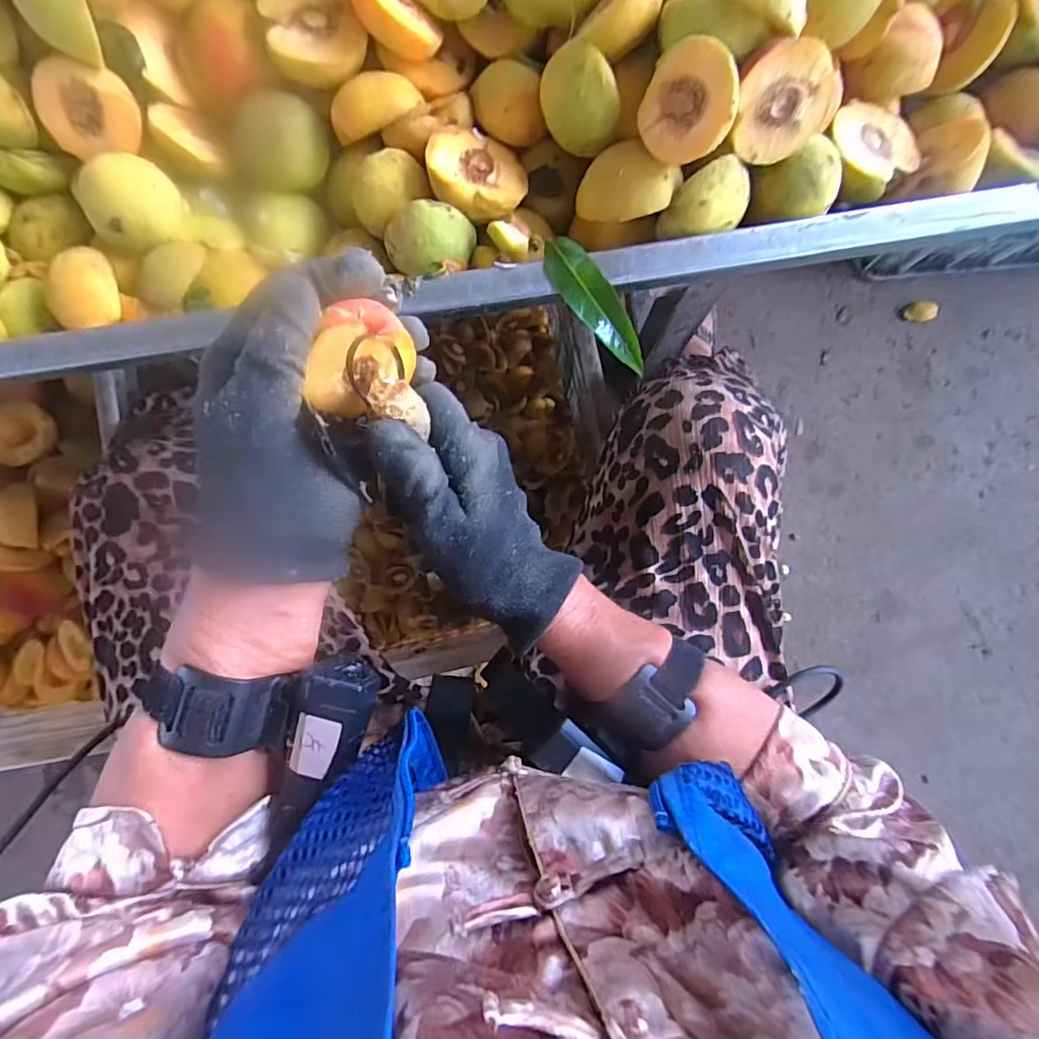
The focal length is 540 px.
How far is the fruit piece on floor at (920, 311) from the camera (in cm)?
74.6
